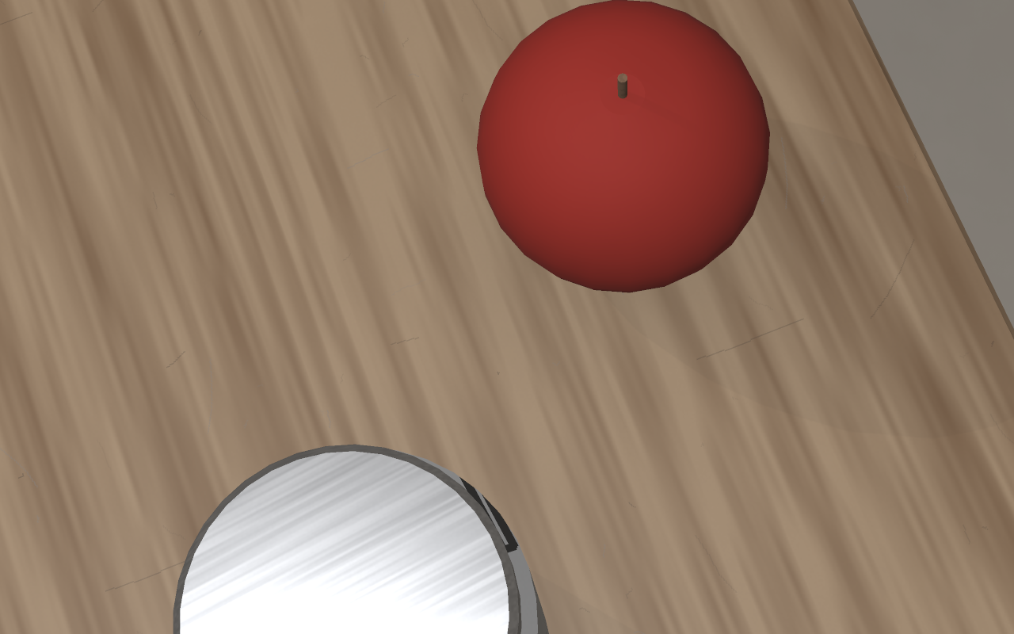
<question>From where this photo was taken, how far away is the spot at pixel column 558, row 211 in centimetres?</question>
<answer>48.4</answer>
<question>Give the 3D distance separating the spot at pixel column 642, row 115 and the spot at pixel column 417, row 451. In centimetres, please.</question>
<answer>12.1</answer>
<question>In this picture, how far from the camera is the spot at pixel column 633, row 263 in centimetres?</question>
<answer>49.0</answer>
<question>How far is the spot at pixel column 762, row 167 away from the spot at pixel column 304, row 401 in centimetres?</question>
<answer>14.7</answer>
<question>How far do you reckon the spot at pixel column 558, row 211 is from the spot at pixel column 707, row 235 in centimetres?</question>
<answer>4.0</answer>
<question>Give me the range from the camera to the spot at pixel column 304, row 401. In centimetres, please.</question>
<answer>53.6</answer>
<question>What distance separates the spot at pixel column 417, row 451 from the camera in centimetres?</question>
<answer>53.0</answer>
